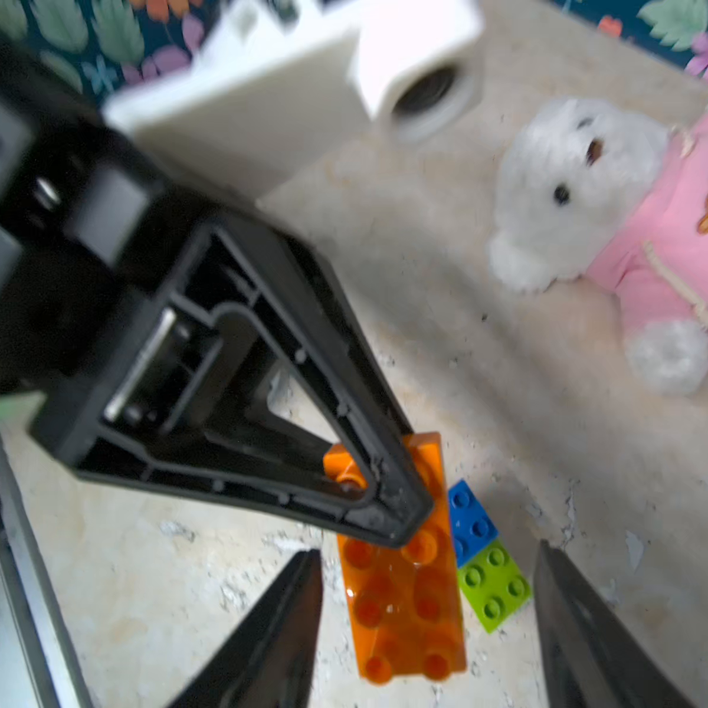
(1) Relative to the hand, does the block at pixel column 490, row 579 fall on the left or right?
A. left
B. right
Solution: B
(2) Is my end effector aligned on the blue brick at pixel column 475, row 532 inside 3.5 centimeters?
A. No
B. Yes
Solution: A
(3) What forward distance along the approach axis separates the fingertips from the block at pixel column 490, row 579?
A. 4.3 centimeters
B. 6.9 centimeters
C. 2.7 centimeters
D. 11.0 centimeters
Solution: B
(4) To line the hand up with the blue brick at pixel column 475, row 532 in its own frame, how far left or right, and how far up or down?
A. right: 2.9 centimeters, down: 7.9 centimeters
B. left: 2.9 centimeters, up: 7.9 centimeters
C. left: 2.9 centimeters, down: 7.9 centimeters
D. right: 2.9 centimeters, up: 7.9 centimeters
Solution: A
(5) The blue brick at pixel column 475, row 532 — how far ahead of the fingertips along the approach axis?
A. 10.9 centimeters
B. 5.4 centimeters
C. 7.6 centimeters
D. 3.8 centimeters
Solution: C
